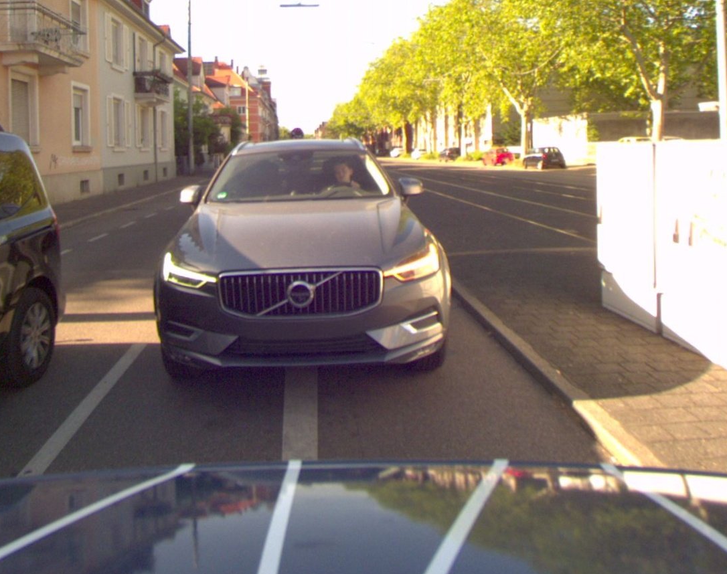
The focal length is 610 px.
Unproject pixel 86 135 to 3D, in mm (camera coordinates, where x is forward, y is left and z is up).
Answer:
(19339, 9517, 5054)

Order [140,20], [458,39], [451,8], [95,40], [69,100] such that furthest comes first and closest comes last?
[451,8] → [458,39] → [140,20] → [95,40] → [69,100]

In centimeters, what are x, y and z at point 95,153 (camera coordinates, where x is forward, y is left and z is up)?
(1998, 946, 455)

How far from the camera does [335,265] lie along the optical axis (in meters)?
3.68

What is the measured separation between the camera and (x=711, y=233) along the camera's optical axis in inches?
158

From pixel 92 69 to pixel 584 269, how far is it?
18.0 m

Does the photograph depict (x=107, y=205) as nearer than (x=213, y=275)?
No

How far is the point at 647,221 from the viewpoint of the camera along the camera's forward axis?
15.5 ft

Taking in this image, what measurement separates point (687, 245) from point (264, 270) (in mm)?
2771

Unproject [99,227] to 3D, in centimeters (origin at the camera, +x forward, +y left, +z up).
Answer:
(1365, 621, 133)

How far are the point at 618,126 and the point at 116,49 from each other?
35809mm

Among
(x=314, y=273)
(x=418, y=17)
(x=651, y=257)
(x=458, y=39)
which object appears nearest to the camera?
(x=314, y=273)

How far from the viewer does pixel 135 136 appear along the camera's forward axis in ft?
81.4

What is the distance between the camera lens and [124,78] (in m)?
23.0

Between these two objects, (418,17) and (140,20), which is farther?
(418,17)

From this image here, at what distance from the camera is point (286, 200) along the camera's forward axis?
675cm

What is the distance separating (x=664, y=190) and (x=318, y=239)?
95.9 inches

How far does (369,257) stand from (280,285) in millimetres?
614

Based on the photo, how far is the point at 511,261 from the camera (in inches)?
334

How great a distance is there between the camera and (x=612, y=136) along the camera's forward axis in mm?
44693

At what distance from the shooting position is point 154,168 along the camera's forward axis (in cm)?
2804

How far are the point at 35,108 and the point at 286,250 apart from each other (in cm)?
1484
